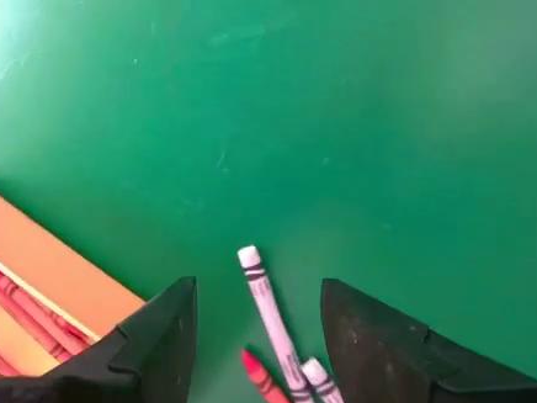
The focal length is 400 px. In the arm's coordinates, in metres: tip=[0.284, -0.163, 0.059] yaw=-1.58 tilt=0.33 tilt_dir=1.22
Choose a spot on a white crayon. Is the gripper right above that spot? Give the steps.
White crayon: at (249, 254)
Spot straight below the gripper: (296, 233)
Gap right in the picture ≈ -0.020 m
Gap up in the picture ≈ -0.010 m
Picture right, in the arm's axes = (cos(yaw), sin(yaw)) = (cos(-1.58), sin(-1.58)) = (-0.009, -1.000)
Picture up, in the arm's axes = (-sin(yaw), cos(yaw)) = (1.000, -0.009)
Move = gap right × picture right + gap up × picture up = -0.020 × (-0.009, -1.000) + (-0.010) × (1.000, -0.009) = (-0.010, 0.020) m
Goal = tip + move = (0.284, -0.163) + (-0.010, 0.020) = (0.274, -0.143) m
Length of the move = √((-0.010)² + 0.020²) = 0.022 m
Lined up (within 0.02 m)? 0.022 ≥ 0.02, so no
